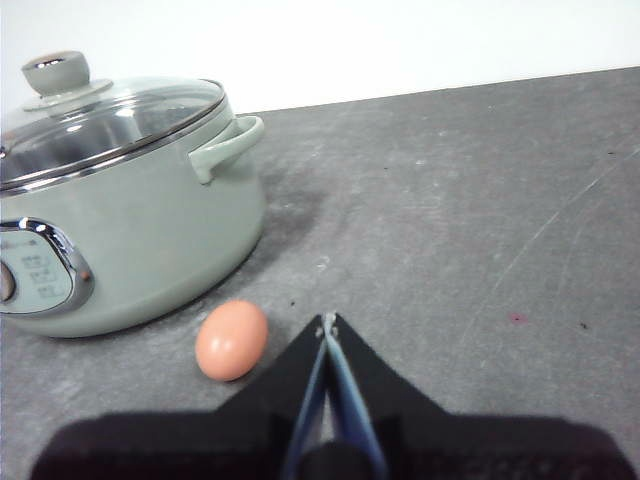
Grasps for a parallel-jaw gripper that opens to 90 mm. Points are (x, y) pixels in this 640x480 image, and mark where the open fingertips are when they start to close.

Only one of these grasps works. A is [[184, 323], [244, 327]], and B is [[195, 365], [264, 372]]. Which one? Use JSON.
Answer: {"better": "B", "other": "finger_hits_object"}

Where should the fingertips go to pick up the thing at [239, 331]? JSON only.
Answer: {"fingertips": [[179, 389], [289, 316]]}

